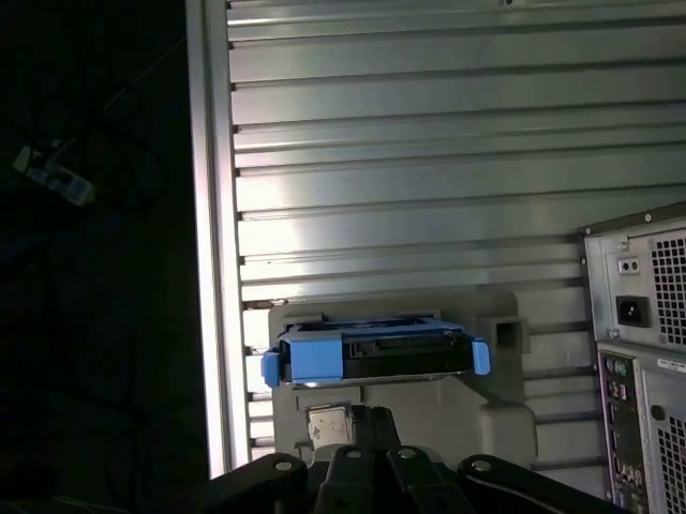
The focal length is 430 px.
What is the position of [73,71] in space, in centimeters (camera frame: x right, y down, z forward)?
(-78.5, -55.8, 122.0)

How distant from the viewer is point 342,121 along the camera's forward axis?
1.266 feet

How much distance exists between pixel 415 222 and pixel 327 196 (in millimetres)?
82

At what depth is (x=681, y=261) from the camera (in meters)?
0.29

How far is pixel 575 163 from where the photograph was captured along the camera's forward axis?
38.7 centimetres

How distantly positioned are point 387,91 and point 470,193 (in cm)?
12.0

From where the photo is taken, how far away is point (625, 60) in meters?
0.39

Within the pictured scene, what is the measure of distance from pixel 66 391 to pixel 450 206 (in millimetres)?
1238

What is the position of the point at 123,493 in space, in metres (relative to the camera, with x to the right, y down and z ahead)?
(-0.610, 0.642, 1.166)

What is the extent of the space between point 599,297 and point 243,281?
0.31m

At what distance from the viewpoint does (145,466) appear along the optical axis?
1169 millimetres

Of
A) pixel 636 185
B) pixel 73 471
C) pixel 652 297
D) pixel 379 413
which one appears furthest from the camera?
pixel 73 471

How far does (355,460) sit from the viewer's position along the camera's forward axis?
4.25 inches

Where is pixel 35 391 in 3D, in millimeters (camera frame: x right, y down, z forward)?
(-852, 358, 1163)

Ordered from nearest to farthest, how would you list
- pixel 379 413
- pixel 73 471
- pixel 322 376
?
pixel 379 413 → pixel 322 376 → pixel 73 471

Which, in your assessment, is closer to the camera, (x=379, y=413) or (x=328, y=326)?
(x=379, y=413)

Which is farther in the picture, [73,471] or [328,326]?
[73,471]

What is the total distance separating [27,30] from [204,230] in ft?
4.36

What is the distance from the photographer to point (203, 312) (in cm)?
37.3

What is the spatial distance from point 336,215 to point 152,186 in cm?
100.7

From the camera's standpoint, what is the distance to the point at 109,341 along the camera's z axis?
3.868 ft

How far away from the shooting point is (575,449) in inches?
14.59

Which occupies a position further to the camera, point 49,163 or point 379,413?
point 49,163
